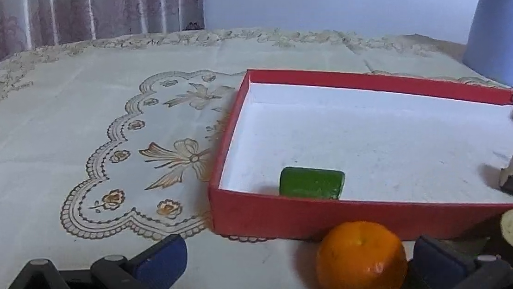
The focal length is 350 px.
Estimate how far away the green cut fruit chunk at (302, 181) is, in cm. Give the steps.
Real size: about 3.5 cm
Opposite edges: (280, 180), (342, 185)
Size in the image = sqrt((342 - 280)^2 + (185 - 180)^2) = 62 px
Depth = focal length * real size / size in the image = 350 * 3.5 / 62 = 19.8 cm
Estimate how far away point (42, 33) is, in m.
0.683
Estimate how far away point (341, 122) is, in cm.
31.7
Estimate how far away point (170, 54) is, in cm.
46.2
